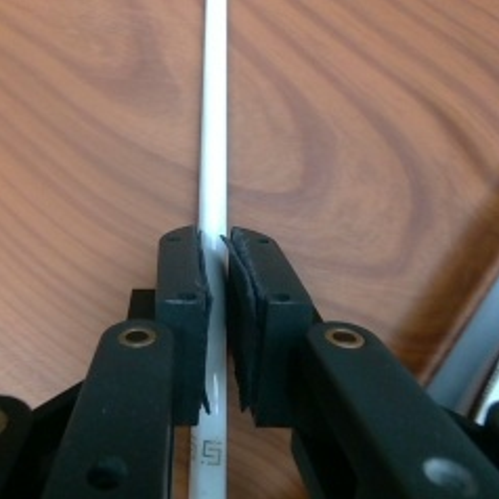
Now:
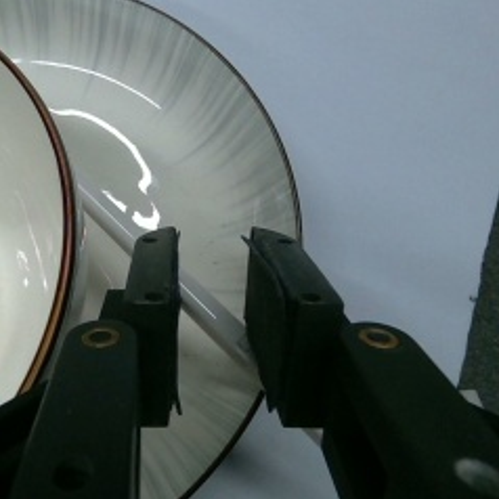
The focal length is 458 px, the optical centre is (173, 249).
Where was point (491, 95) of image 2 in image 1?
out of view
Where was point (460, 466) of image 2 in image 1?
on the gripper
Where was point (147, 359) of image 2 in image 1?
on the gripper
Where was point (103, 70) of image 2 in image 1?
out of view
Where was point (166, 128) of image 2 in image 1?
out of view
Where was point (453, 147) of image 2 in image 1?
out of view
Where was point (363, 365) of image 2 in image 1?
on the gripper
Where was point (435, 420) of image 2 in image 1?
on the gripper
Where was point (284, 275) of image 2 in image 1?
on the gripper
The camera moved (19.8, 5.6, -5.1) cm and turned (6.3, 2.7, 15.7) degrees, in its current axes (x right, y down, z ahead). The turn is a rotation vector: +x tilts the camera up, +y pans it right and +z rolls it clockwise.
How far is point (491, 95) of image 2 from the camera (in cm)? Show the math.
Match in image 1: out of view, so can't triangulate
Estimated depth ≈ 17.9 cm
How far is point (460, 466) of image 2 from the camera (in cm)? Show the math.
Match in image 1: it moves with the camera, so can't triangulate
Estimated depth ≈ 4.8 cm
